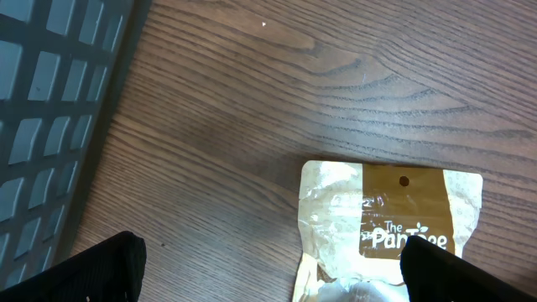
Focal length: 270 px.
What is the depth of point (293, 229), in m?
0.24
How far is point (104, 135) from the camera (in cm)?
24.2
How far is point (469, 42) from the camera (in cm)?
21.2
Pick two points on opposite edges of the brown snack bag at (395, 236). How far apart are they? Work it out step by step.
Real size ~ 12.8 cm
Opposite edges: (300, 230), (466, 241)
Size in pixels = sqrt((466 - 300)**2 + (241 - 230)**2) = 166 px
